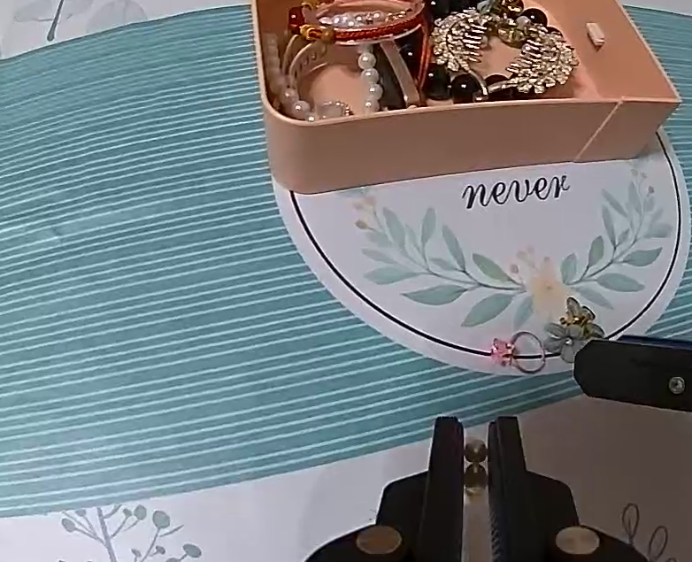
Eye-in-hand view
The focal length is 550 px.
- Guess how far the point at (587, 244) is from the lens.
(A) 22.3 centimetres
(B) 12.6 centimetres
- (A) 22.3 centimetres
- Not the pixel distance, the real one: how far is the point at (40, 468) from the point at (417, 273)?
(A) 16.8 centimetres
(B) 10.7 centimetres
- (A) 16.8 centimetres
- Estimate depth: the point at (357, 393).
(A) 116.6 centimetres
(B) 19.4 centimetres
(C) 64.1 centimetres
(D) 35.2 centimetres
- (B) 19.4 centimetres
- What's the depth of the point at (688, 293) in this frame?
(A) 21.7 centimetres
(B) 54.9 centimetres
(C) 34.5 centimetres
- (A) 21.7 centimetres
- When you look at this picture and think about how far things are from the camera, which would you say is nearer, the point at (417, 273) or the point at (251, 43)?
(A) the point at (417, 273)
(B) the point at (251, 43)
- (A) the point at (417, 273)
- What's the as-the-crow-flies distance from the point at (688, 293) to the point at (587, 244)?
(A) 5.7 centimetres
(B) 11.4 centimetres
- (A) 5.7 centimetres
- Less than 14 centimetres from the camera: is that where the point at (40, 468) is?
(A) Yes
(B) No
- (B) No
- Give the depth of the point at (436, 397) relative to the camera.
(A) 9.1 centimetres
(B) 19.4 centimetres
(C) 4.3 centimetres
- (B) 19.4 centimetres
